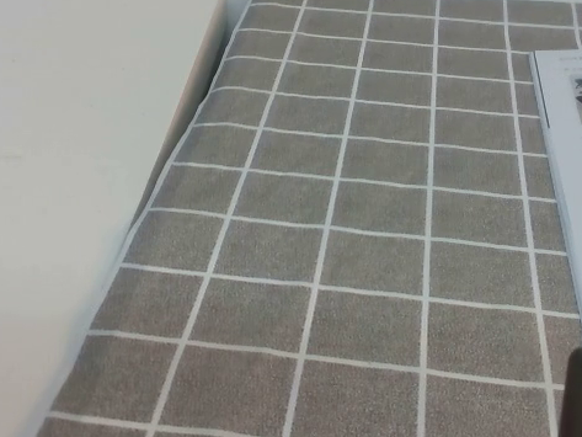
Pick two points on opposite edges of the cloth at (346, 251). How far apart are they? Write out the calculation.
True size ≈ 21.5 cm
Edges: (157, 185), (579, 333)
Size in pixels = √((579 - 157)² + (333 - 185)²) = 447 px
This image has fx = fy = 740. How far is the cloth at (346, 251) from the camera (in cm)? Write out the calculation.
Depth = focal length · true size / size in pixels = 740 · 21.5 / 447 = 35.6 cm
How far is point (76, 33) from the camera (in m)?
0.512
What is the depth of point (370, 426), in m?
0.273
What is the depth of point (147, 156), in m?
0.406
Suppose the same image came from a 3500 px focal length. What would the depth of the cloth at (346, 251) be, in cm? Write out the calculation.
Depth = focal length · true size / size in pixels = 3500 · 21.5 / 447 = 168.3 cm
